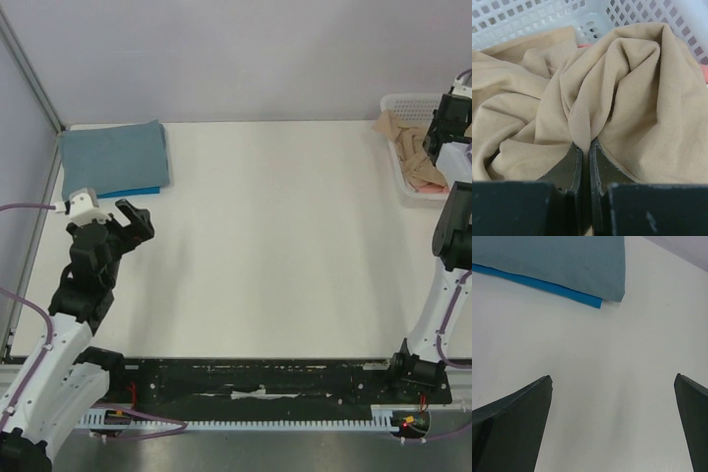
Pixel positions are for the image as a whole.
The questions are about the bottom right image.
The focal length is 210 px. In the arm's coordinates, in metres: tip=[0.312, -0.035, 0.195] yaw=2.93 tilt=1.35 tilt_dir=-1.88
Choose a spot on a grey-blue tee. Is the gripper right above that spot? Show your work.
Grey-blue tee: at (542, 260)
Going straight down, the gripper lands at: (564, 419)
Error right in the image ≈ -0.067 m
Error up in the image ≈ 0.222 m
Image right, in the arm's axes = (cos(yaw), sin(yaw)) = (cos(2.93), sin(2.93)) = (-0.978, 0.210)
Image up, in the arm's axes = (-sin(yaw), cos(yaw)) = (-0.210, -0.978)
Move = error right × image right + error up × image up = -0.067 × (-0.978, 0.210) + 0.222 × (-0.210, -0.978) = (0.019, -0.231) m
Target = tip + move = (0.312, -0.035) + (0.019, -0.231) = (0.331, -0.266) m
Length of the move = √(0.019² + (-0.231)²) = 0.232 m
Lined up (within 0.02 m)? 0.232 ≥ 0.02, so no
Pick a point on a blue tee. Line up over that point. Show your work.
Blue tee: at (547, 285)
Going straight down, the gripper lands at: (564, 419)
Error right in the image ≈ -0.054 m
Error up in the image ≈ 0.206 m
Image right, in the arm's axes = (cos(yaw), sin(yaw)) = (cos(2.93), sin(2.93)) = (-0.978, 0.210)
Image up, in the arm's axes = (-sin(yaw), cos(yaw)) = (-0.210, -0.978)
Move = error right × image right + error up × image up = -0.054 × (-0.978, 0.210) + 0.206 × (-0.210, -0.978) = (0.010, -0.213) m
Target = tip + move = (0.312, -0.035) + (0.010, -0.213) = (0.322, -0.248) m
Length of the move = √(0.010² + (-0.213)²) = 0.213 m
Lined up already (within 0.02 m)? 0.213 ≥ 0.02, so no
